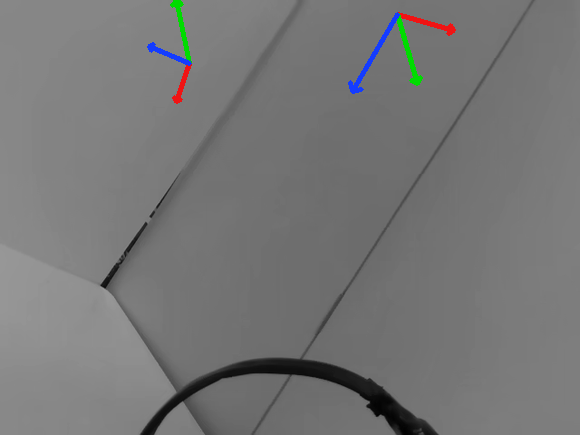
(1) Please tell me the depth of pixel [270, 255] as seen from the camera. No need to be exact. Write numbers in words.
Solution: Sixty-four centimetres.
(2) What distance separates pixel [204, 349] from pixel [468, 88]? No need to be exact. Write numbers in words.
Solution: Forty-one centimetres.
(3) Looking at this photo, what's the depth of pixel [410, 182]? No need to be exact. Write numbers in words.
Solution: Fifty-five centimetres.
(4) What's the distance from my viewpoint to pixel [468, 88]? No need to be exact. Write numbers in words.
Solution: Fifty-five centimetres.
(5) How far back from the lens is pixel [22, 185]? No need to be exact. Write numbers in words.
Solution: Seventy centimetres.
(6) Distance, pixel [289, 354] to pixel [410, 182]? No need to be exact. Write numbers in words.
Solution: Twenty-one centimetres.
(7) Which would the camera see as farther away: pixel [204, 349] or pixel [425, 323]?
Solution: Pixel [204, 349].
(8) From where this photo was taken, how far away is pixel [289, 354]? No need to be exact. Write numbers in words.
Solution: Fifty-six centimetres.
